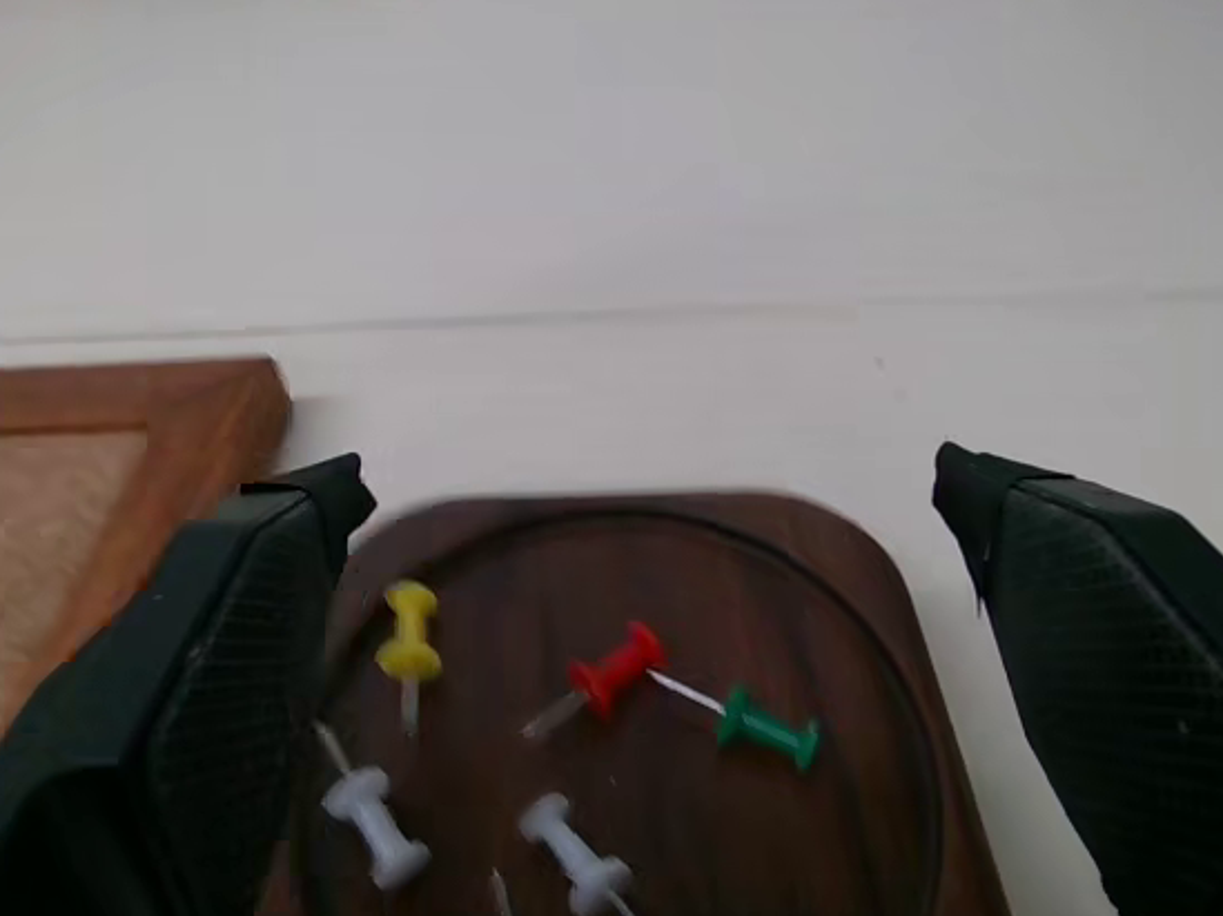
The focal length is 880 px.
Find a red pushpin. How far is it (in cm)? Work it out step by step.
Pixel: (602, 680)
Edge pixels: (536, 739), (652, 632)
Span in the image = sqrt((652 - 536)^2 + (739 - 632)^2) = 158 px
Physical span ≈ 2.4 cm
Distance = focal length * physical span / span in the image = 880 * 2.4 / 158 = 13.4 cm
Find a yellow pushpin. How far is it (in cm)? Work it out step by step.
Pixel: (408, 658)
Edge pixels: (408, 580), (408, 734)
Span in the image = 734 - 580 = 154 px
Physical span ≈ 2.4 cm
Distance = focal length * physical span / span in the image = 880 * 2.4 / 154 = 13.7 cm
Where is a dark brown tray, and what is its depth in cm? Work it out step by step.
Pixel: (769, 596)
Edge pixels: (328, 720), (947, 720)
Span in the image = 947 - 328 = 619 px
Physical span ≈ 9.1 cm
Distance = focal length * physical span / span in the image = 880 * 9.1 / 619 = 12.9 cm
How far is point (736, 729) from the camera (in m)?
0.127
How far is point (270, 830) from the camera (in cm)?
7.2
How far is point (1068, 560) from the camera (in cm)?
7.7
